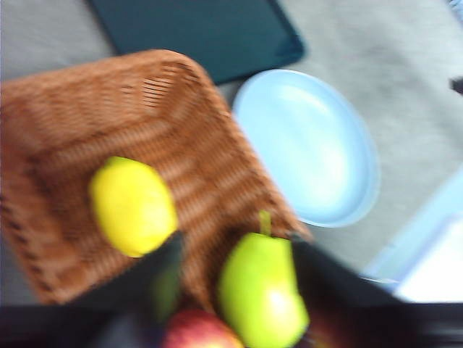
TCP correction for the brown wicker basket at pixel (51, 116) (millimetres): 147 to the left, 23 up
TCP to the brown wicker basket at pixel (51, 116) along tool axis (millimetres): 145
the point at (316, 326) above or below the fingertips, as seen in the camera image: below
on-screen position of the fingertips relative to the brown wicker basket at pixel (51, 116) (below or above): below
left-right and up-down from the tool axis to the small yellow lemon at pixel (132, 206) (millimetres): 75 to the left, 33 down
